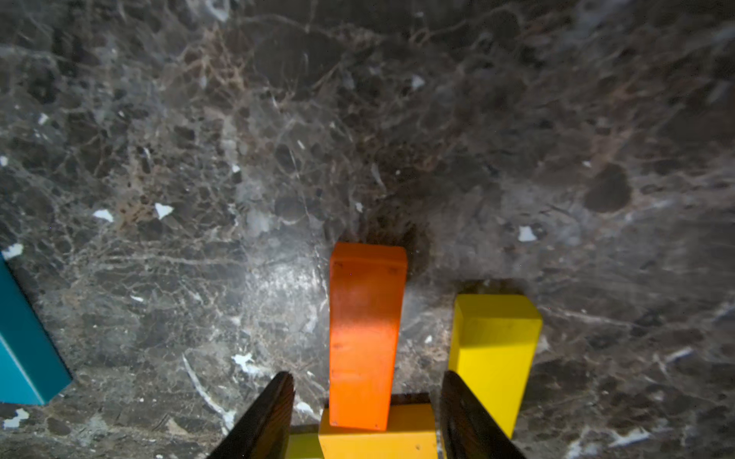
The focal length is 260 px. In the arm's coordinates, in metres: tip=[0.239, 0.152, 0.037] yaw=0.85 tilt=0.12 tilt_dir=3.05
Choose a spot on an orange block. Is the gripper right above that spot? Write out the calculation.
Orange block: pixel (364, 334)
Spot straight below the gripper: (368, 348)
Offset right in the picture ≈ -0.002 m
Offset up in the picture ≈ 0.006 m
Picture right, in the arm's axes = (cos(yaw), sin(yaw)) = (cos(0.85), sin(0.85)) = (0.660, 0.751)
Picture up, in the arm's axes = (-sin(yaw), cos(yaw)) = (-0.751, 0.660)
Move = offset right × picture right + offset up × picture up = -0.002 × (0.660, 0.751) + 0.006 × (-0.751, 0.660) = (-0.006, 0.002) m
Target = tip + move = (0.239, 0.152) + (-0.006, 0.002) = (0.233, 0.154) m
Distance to move = √((-0.006)² + 0.002²) = 0.006 m
Lined up (within 0.02 m)? 0.006 < 0.02, so yes
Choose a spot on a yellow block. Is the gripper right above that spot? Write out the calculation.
Yellow block: pixel (493, 350)
Spot straight below the gripper: (368, 348)
Offset right in the picture ≈ 0.051 m
Offset up in the picture ≈ 0.002 m
Picture right, in the arm's axes = (cos(yaw), sin(yaw)) = (cos(0.85), sin(0.85)) = (0.660, 0.751)
Picture up, in the arm's axes = (-sin(yaw), cos(yaw)) = (-0.751, 0.660)
Move = offset right × picture right + offset up × picture up = 0.051 × (0.660, 0.751) + 0.002 × (-0.751, 0.660) = (0.032, 0.040) m
Target = tip + move = (0.239, 0.152) + (0.032, 0.040) = (0.271, 0.192) m
Distance to move = √(0.032² + 0.040²) = 0.051 m
Lined up (within 0.02 m)? 0.051 ≥ 0.02, so no
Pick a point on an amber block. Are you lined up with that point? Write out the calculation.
Amber block: pixel (378, 441)
Spot straight below the gripper: (368, 348)
Offset right in the picture ≈ 0.006 m
Offset up in the picture ≈ -0.057 m
Picture right, in the arm's axes = (cos(yaw), sin(yaw)) = (cos(0.85), sin(0.85)) = (0.660, 0.751)
Picture up, in the arm's axes = (-sin(yaw), cos(yaw)) = (-0.751, 0.660)
Move = offset right × picture right + offset up × picture up = 0.006 × (0.660, 0.751) + (-0.057) × (-0.751, 0.660) = (0.047, -0.033) m
Target = tip + move = (0.239, 0.152) + (0.047, -0.033) = (0.286, 0.119) m
Distance to move = √(0.047² + (-0.033)²) = 0.057 m
Lined up (within 0.02 m)? 0.057 ≥ 0.02, so no
